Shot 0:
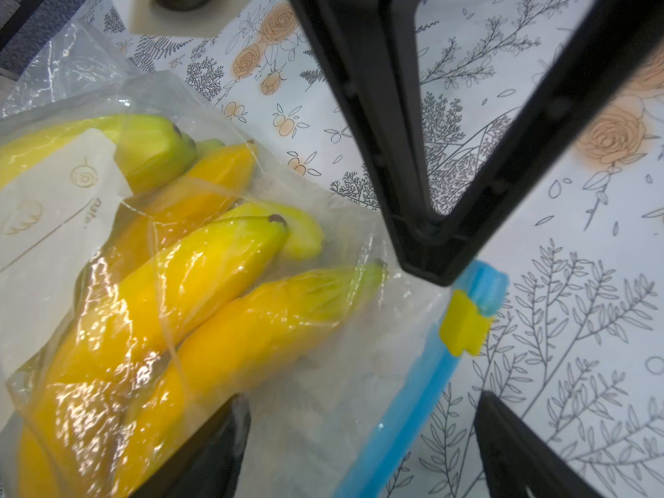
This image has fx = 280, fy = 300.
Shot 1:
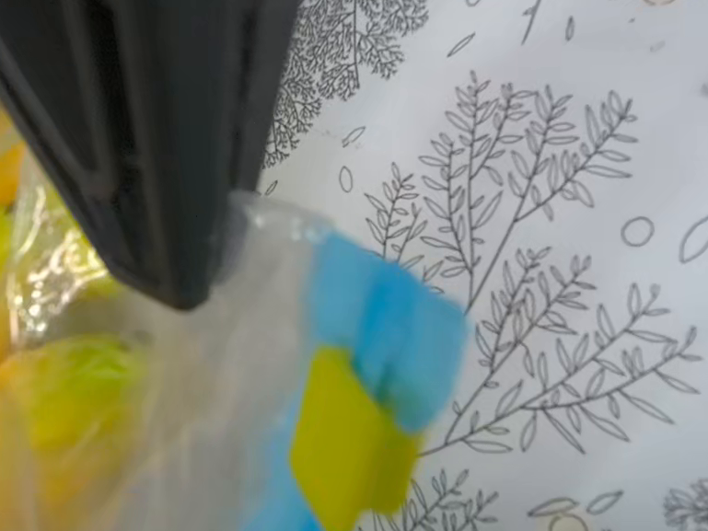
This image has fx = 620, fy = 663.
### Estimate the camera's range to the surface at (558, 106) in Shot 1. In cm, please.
16.4 centimeters

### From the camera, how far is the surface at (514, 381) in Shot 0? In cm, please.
11.3 centimeters

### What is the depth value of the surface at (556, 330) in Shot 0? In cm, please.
11.0 centimeters

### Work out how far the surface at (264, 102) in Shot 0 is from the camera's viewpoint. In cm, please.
21.6 centimeters

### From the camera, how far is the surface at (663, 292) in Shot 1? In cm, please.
14.8 centimeters

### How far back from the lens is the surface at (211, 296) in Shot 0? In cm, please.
12.7 centimeters

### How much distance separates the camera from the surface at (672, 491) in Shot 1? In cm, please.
14.1 centimeters

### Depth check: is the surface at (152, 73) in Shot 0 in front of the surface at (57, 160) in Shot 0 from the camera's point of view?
no

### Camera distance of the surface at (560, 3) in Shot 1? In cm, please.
16.9 centimeters

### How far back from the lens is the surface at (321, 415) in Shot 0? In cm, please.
14.3 centimeters

